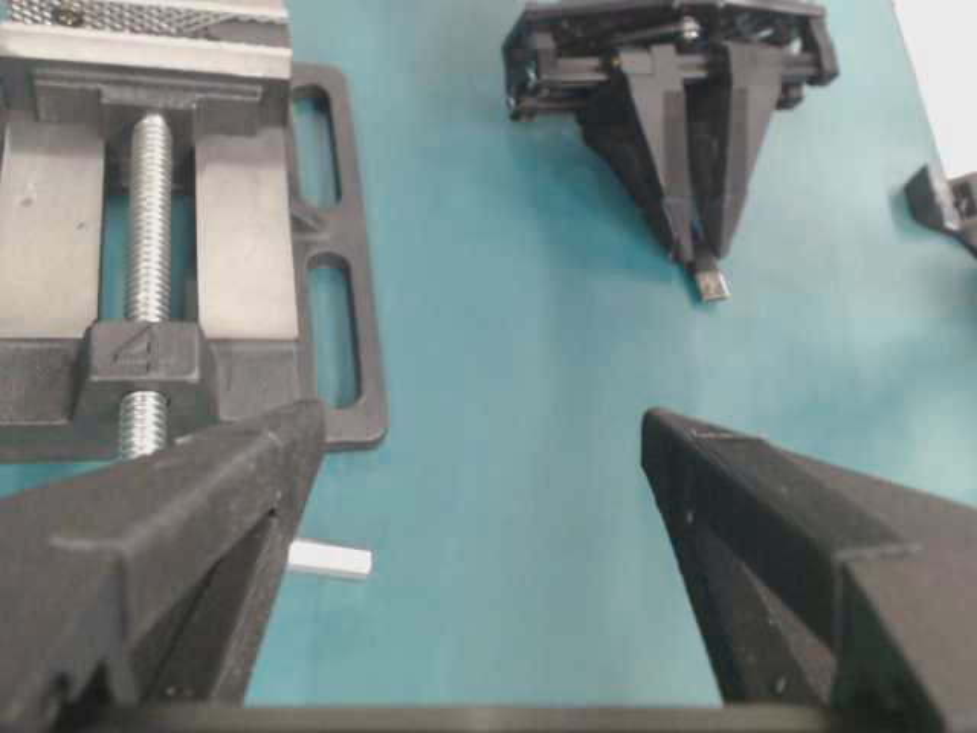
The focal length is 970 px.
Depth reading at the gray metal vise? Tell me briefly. The depth of the gray metal vise is 35.3 centimetres.
